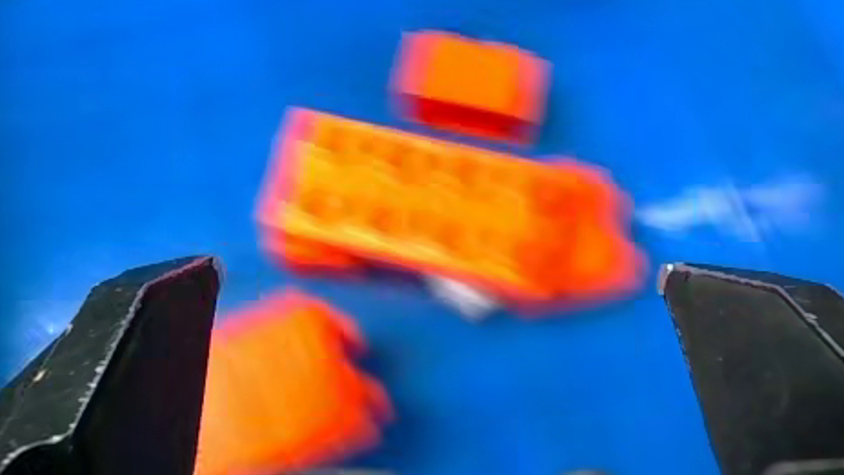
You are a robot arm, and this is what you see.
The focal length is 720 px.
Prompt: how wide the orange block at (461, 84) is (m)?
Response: 0.023 m.

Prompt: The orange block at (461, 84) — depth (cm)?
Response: 17.9 cm.

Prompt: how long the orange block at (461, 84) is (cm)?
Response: 4.2 cm.

